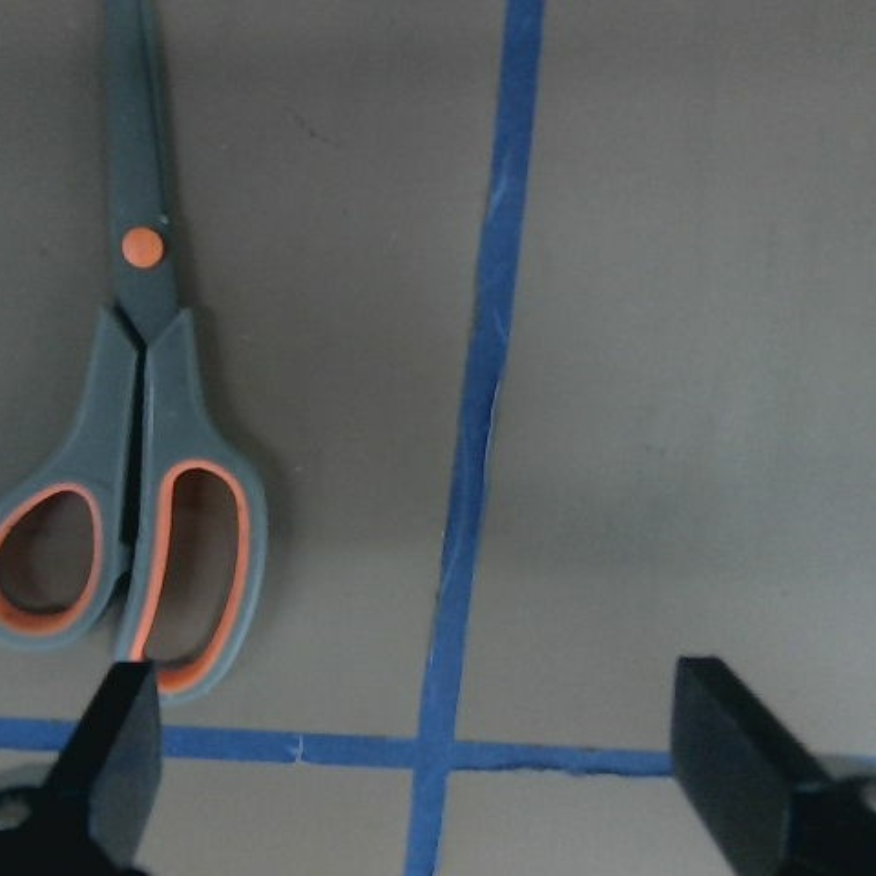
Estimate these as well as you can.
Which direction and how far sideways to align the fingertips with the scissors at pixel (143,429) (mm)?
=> left: 61 mm
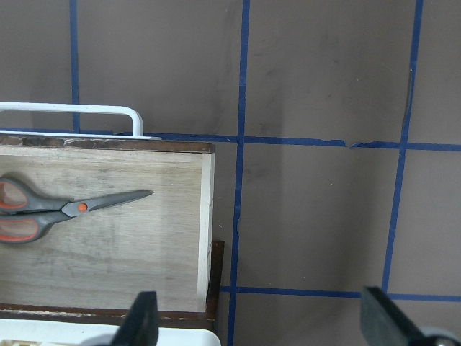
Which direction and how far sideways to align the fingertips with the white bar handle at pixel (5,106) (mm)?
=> left: 249 mm
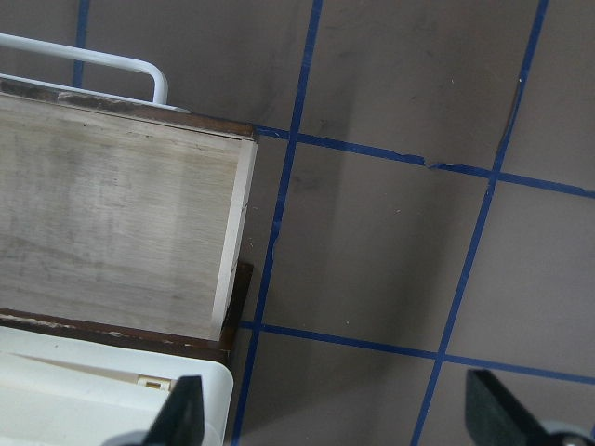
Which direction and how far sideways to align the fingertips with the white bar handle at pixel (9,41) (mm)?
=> left: 233 mm
